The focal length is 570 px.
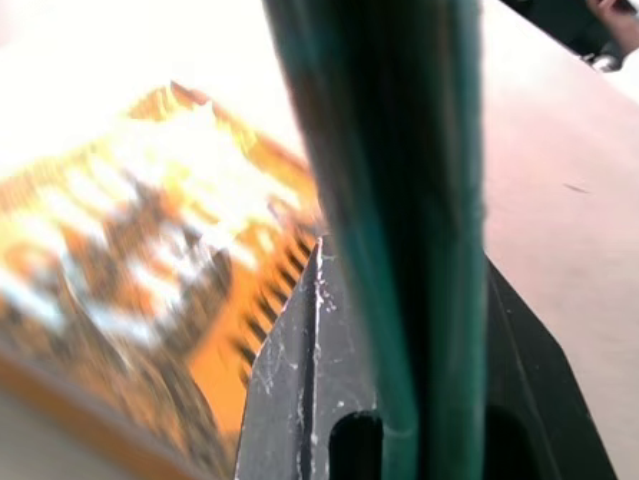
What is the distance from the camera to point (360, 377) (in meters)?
0.06

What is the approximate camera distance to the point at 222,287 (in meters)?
0.18

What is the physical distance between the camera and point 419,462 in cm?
6.3

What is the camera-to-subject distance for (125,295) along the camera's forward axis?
0.17 m

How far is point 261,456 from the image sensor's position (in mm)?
62

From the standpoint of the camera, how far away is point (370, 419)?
0.06m

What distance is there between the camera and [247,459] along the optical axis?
0.06 metres

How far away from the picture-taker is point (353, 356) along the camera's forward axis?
6.5 cm

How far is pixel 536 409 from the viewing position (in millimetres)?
63
